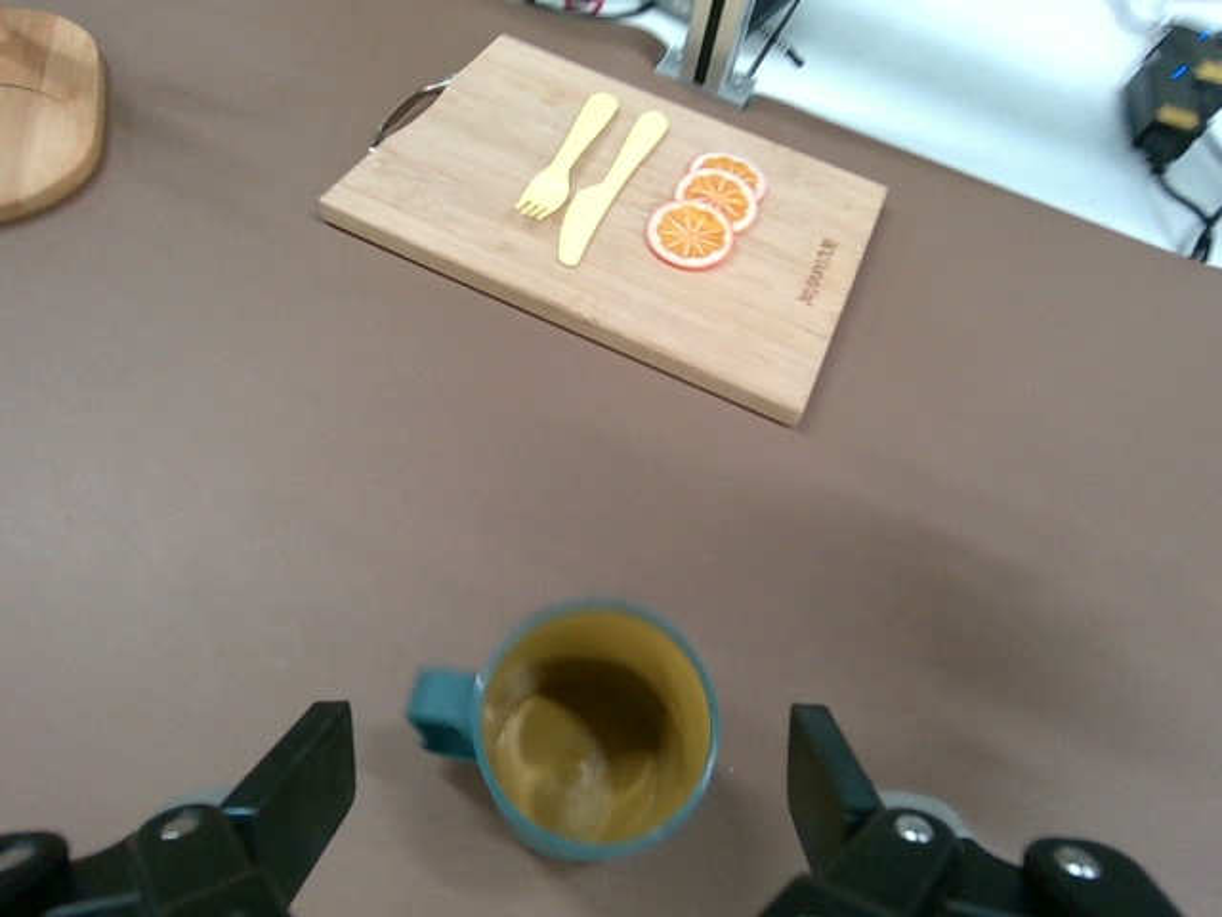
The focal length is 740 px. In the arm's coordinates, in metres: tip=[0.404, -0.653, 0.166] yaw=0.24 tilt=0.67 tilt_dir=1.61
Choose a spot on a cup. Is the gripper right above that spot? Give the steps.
Cup: at (594, 732)
Where the gripper would land: (535, 831)
Offset right in the image: about 0.024 m
Offset up in the image: about 0.038 m
Image right, in the arm's axes = (cos(yaw), sin(yaw)) = (cos(0.24), sin(0.24)) = (0.971, 0.238)
Image up, in the arm's axes = (-sin(yaw), cos(yaw)) = (-0.238, 0.971)
Move = offset right * image right + offset up * image up = 0.024 * (0.971, 0.238) + 0.038 * (-0.238, 0.971) = (0.014, 0.043) m
Target = tip + move = (0.404, -0.653) + (0.014, 0.043) = (0.418, -0.610) m
Distance to move = sqrt(0.014^2 + 0.043^2) = 0.045 m
Lined up (within 0.02 m)? 0.045 >= 0.02, so no
